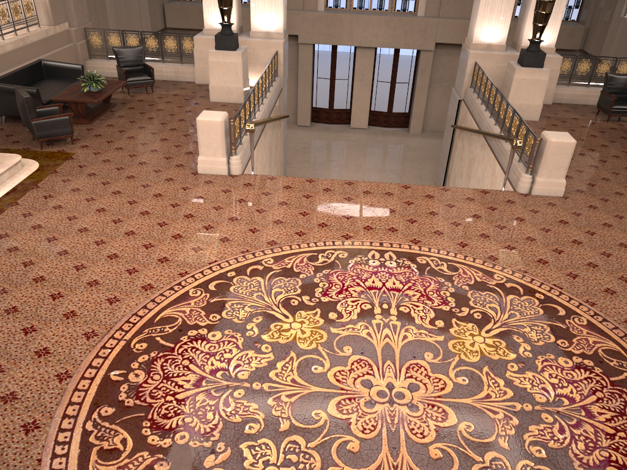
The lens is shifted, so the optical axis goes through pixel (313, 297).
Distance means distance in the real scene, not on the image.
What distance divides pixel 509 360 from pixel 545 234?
2690mm

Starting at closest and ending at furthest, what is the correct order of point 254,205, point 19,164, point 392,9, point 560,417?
point 560,417, point 254,205, point 19,164, point 392,9

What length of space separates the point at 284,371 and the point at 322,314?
90 centimetres

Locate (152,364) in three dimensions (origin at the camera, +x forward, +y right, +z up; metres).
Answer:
(4.59, -1.37, -0.58)

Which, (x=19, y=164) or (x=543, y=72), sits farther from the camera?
(x=543, y=72)

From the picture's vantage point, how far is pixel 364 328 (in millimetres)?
5102

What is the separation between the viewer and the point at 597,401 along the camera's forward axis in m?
4.43

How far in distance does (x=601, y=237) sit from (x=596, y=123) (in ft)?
17.2

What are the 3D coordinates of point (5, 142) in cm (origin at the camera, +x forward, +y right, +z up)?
(868, -496, 248)

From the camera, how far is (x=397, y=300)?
5.50 m

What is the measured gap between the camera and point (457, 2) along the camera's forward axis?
16.9 metres

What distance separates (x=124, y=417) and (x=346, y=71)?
671 inches

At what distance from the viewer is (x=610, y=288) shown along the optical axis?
583 centimetres

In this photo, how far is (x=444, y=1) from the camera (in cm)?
1694

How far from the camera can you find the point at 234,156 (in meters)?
7.87

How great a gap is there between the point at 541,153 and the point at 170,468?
257 inches

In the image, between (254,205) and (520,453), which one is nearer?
(520,453)

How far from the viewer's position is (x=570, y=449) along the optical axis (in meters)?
4.01

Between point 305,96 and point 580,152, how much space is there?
11409 millimetres

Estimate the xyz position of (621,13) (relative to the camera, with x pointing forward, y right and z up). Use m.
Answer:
(15.12, 8.64, 7.95)

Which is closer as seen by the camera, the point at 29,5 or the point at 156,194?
the point at 156,194

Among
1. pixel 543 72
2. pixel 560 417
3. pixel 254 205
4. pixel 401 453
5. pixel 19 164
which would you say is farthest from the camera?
pixel 543 72

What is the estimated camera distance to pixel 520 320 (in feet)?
17.4
